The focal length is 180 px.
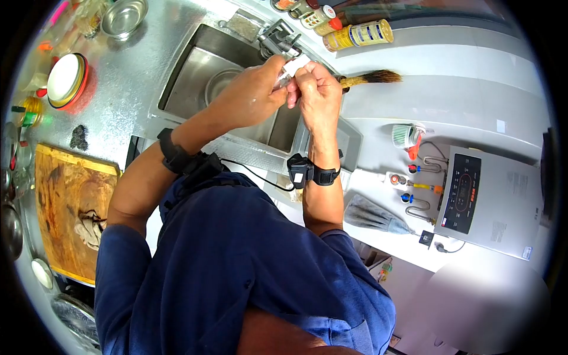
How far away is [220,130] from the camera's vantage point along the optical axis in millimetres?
212

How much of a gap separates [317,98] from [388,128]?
0.784 m

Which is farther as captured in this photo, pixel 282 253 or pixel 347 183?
pixel 347 183

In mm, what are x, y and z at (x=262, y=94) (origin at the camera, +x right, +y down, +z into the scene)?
(-21, -101, 215)

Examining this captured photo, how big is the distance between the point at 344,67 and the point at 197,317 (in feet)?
3.328

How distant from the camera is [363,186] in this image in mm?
909

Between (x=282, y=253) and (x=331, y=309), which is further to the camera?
(x=282, y=253)

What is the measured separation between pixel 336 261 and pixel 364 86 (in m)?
0.789

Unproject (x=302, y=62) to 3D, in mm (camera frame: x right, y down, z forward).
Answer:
(34, -165, 230)

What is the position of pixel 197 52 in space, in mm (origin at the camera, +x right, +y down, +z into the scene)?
(-348, -518, 591)

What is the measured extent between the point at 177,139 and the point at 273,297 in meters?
0.217

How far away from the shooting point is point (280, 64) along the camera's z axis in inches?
8.77

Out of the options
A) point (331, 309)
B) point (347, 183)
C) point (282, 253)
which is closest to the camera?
point (331, 309)

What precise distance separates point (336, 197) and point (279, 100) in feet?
0.723

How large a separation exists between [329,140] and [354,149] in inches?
29.83

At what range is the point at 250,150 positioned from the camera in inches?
25.71

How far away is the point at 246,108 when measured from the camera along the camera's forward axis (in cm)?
21.1

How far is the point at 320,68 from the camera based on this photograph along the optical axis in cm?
23.5

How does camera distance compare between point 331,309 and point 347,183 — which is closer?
point 331,309

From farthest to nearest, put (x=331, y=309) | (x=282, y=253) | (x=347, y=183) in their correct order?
(x=347, y=183) > (x=282, y=253) > (x=331, y=309)

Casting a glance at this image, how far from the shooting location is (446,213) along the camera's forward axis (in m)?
0.445

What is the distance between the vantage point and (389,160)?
2.736ft

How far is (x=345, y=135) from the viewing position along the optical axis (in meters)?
0.965
